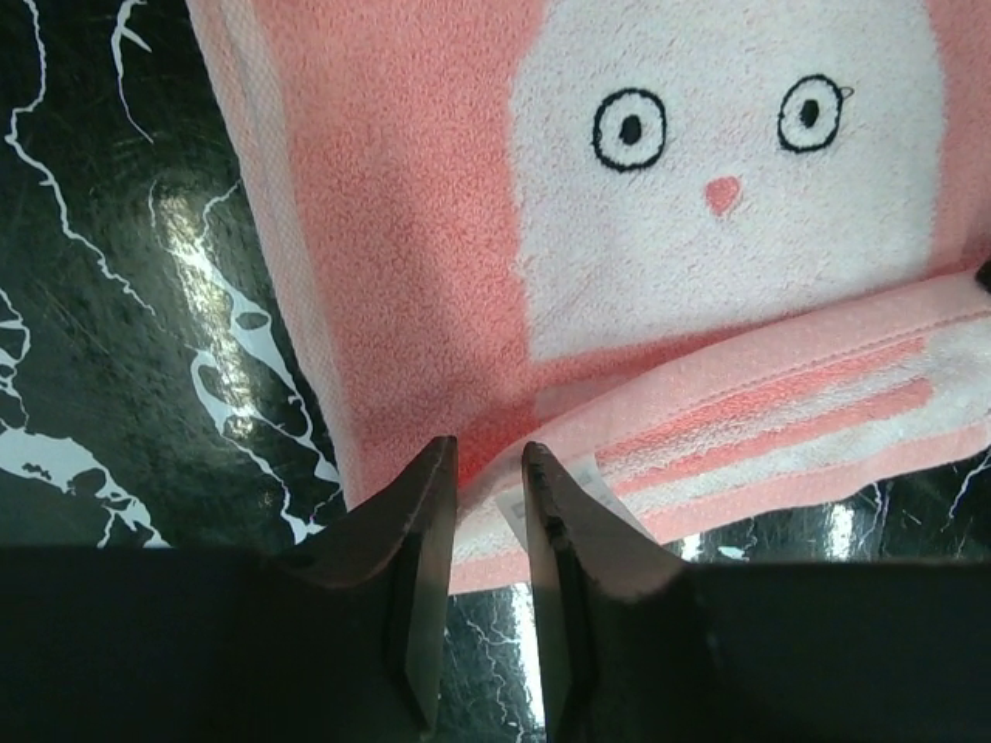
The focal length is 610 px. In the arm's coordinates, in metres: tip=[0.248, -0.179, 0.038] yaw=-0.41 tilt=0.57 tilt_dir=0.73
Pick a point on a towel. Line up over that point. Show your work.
Towel: pixel (666, 240)
Spot straight below the gripper: (473, 425)
Offset right in the picture ~ 0.052 m
Offset up in the picture ~ 0.050 m
Picture right, in the arm's axes = (cos(yaw), sin(yaw)) = (cos(-0.41), sin(-0.41)) = (0.917, -0.399)
Picture up, in the arm's axes = (-sin(yaw), cos(yaw)) = (0.399, 0.917)
Move = offset right * picture right + offset up * picture up = 0.052 * (0.917, -0.399) + 0.050 * (0.399, 0.917) = (0.068, 0.025) m
New position = tip + move = (0.248, -0.179) + (0.068, 0.025) = (0.316, -0.154) m
Distance to move = sqrt(0.068**2 + 0.025**2) = 0.072 m
Lined up to begin with (within 0.02 m)? 0.072 >= 0.02, so no
